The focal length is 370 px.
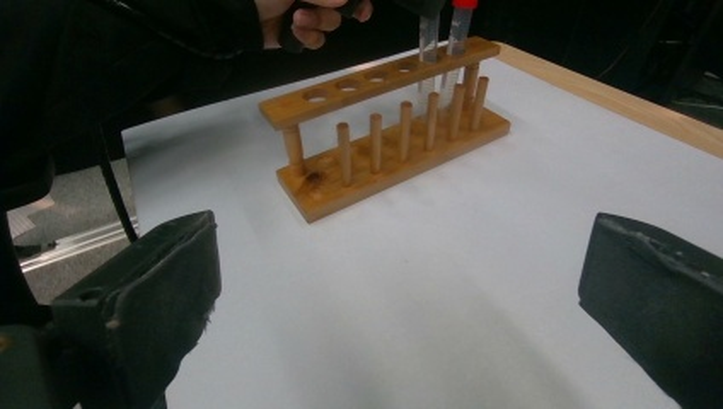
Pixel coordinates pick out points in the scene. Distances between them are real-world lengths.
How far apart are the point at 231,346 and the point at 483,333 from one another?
162 mm

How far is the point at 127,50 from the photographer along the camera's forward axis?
0.953ft

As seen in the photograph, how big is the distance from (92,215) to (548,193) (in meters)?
1.423

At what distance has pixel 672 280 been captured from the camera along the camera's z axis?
0.218ft

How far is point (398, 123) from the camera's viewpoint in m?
0.423

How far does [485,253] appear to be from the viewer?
28.3cm

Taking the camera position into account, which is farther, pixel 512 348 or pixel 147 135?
pixel 147 135

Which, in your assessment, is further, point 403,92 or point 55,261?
point 55,261

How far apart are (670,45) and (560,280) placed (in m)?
1.595

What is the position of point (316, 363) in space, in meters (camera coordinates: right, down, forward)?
(-0.027, 0.098, 0.227)

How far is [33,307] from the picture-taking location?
1.128 ft

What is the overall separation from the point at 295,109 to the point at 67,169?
140.0 cm

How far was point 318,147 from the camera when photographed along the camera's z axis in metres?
0.398

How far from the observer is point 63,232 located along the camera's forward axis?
120.0 centimetres

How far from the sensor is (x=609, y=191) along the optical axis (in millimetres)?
325

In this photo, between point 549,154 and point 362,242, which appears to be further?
point 549,154

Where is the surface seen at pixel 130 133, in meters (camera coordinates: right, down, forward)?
(-0.274, -0.084, 0.439)

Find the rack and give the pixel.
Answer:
[384, 128]
